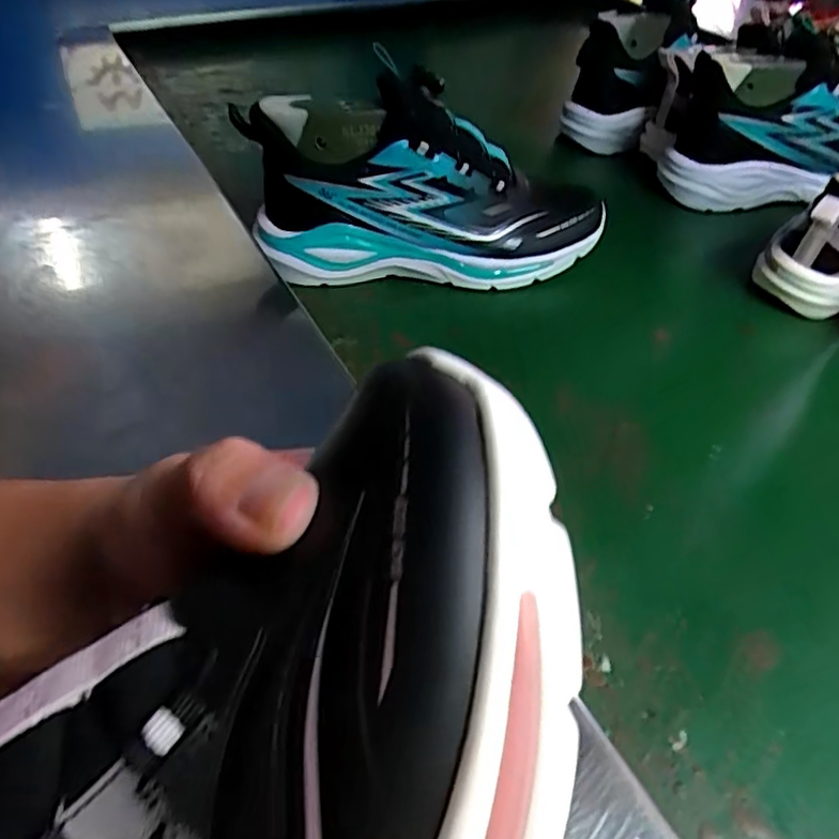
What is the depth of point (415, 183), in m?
0.47
